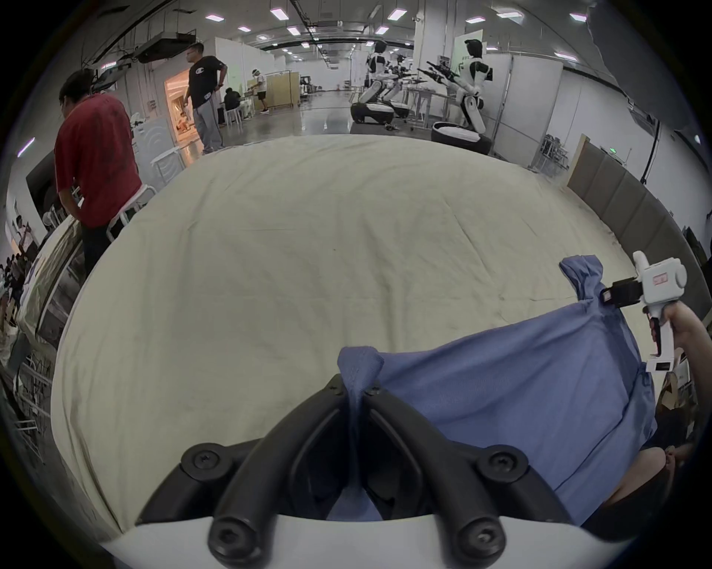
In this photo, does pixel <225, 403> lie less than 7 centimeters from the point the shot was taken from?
no

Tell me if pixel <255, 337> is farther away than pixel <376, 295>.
no

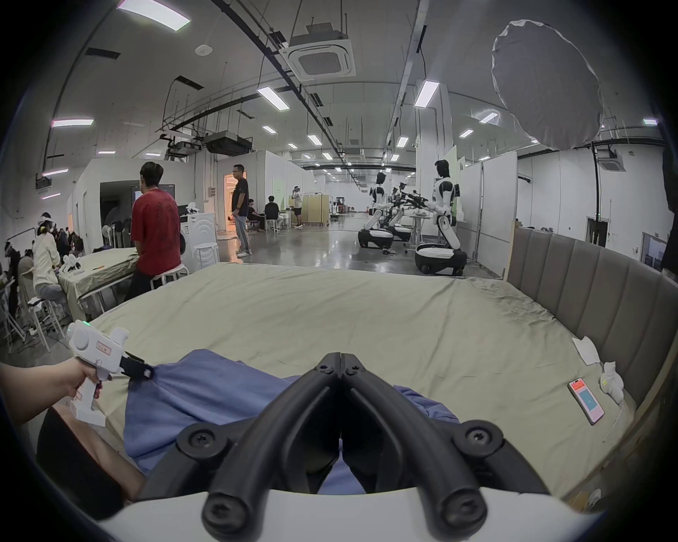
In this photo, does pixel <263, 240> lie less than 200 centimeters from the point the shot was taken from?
no

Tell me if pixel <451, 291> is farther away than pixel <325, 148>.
no

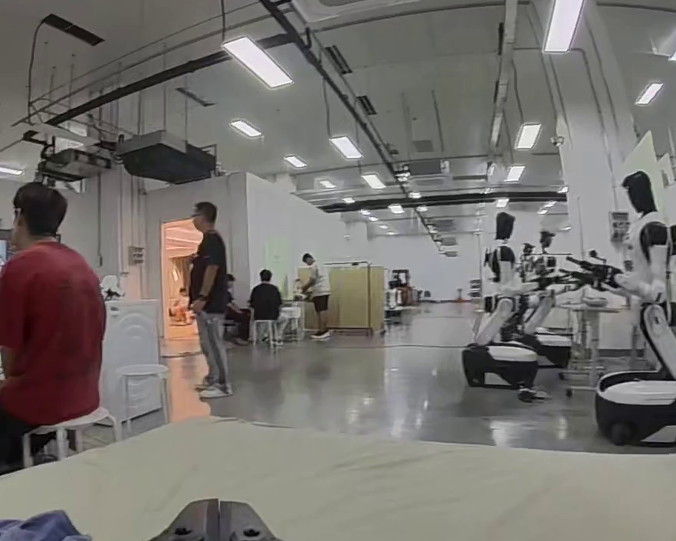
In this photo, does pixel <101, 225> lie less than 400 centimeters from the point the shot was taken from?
no

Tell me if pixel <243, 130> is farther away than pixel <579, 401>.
yes

